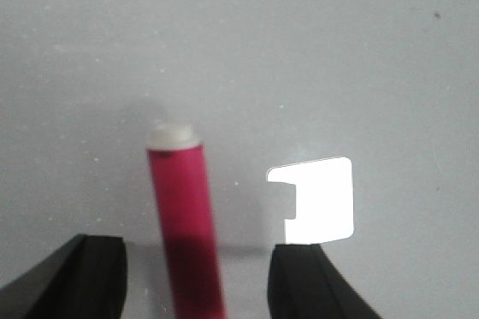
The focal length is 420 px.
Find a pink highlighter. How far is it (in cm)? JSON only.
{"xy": [175, 150], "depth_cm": 12.4}
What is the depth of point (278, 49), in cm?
12.2
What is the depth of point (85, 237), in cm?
10.9
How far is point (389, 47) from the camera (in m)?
0.128
